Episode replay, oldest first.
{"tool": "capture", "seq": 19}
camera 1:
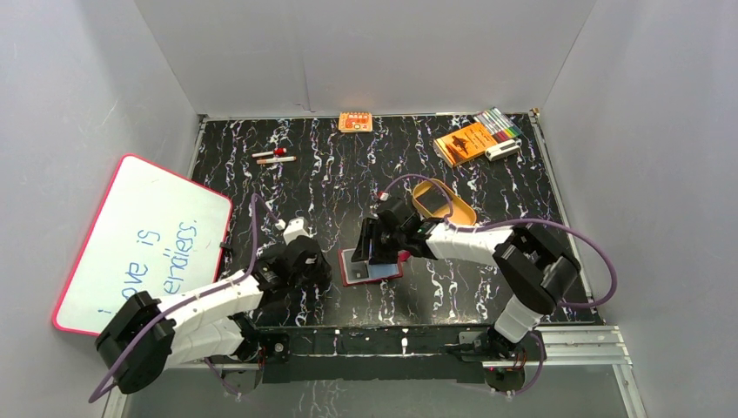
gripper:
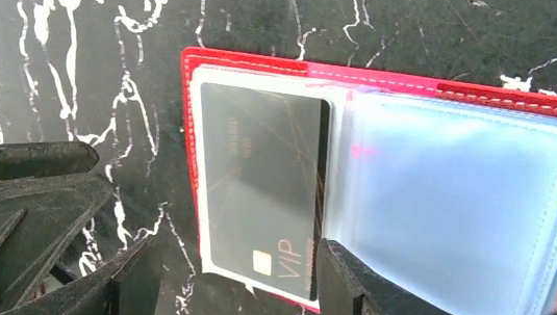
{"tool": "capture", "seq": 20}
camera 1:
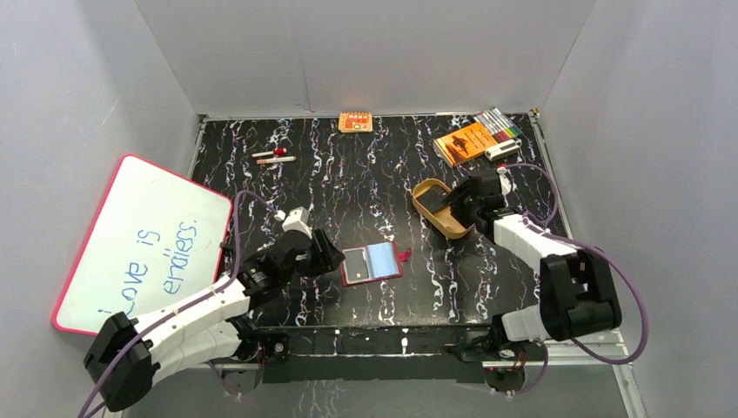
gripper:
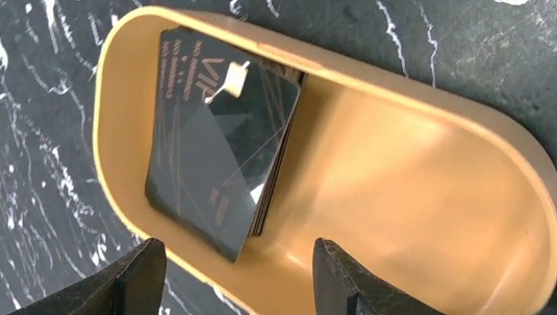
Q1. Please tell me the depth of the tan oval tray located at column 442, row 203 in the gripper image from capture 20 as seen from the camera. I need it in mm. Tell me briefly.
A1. About 167 mm from the camera.

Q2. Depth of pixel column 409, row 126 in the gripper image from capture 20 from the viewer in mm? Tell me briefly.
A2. 168 mm.

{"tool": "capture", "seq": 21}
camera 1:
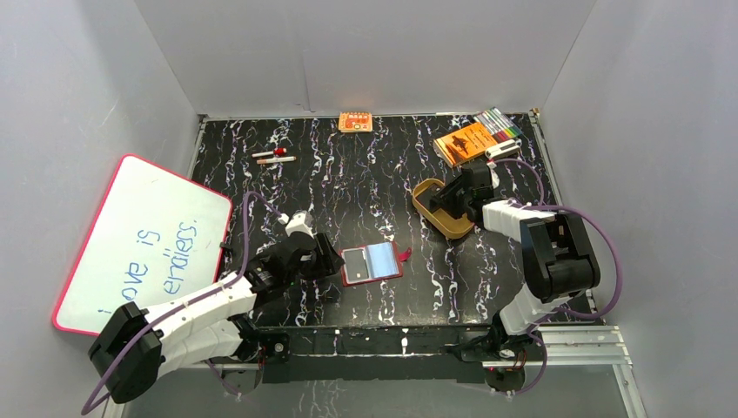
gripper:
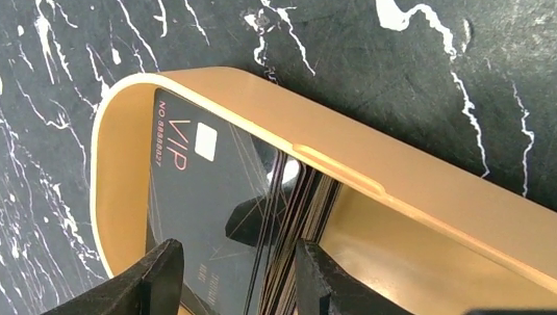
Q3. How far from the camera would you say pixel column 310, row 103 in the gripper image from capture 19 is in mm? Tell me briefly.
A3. It's 152 mm away.

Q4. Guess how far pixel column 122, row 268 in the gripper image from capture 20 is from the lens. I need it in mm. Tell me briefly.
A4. The camera is 109 mm from pixel column 122, row 268 in the gripper image from capture 20.

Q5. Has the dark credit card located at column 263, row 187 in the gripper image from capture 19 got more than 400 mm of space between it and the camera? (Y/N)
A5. N

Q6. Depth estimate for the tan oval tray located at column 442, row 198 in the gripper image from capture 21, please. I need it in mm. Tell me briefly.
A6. 103 mm.

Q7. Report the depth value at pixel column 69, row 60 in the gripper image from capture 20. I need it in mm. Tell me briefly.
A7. The camera is 285 mm from pixel column 69, row 60 in the gripper image from capture 20.

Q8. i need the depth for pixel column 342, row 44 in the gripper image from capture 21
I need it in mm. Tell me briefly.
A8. 145 mm or so.

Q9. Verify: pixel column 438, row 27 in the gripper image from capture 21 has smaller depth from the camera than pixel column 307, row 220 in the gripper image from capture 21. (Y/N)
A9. Y

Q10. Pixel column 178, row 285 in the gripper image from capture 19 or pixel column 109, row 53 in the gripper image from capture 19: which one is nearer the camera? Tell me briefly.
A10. That would be pixel column 109, row 53 in the gripper image from capture 19.

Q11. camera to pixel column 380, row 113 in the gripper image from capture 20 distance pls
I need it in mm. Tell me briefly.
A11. Maybe 173 mm.

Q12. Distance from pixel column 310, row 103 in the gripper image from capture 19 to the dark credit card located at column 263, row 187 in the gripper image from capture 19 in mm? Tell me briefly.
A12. I'd say 41 mm.

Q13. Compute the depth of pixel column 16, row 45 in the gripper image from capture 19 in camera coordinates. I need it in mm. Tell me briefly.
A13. It's 266 mm away.

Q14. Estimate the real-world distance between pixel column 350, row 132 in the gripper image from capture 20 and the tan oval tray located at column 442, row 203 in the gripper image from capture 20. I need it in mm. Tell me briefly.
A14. Estimated: 44 mm.

